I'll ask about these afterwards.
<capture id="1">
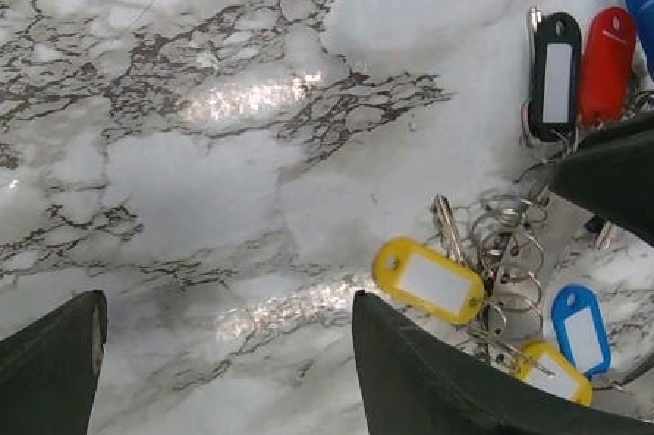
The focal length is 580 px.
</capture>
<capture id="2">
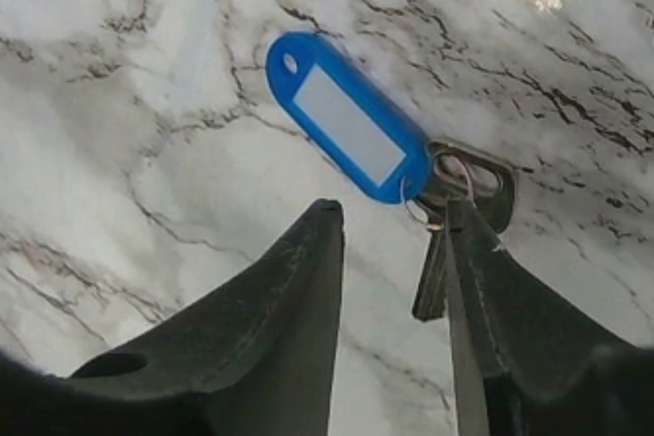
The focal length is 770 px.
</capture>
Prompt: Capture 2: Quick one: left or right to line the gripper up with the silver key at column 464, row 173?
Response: right

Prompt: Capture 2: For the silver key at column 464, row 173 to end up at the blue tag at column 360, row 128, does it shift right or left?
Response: left

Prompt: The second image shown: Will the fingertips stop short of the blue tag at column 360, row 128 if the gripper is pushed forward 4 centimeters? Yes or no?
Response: no

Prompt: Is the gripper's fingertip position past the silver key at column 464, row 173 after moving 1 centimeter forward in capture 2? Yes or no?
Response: no

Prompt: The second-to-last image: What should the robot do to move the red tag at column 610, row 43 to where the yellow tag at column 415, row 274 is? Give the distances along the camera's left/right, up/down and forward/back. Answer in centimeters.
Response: 8.2 centimeters to the left, then 9.2 centimeters down, then 1.1 centimeters back

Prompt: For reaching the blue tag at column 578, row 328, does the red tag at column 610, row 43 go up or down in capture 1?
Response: down

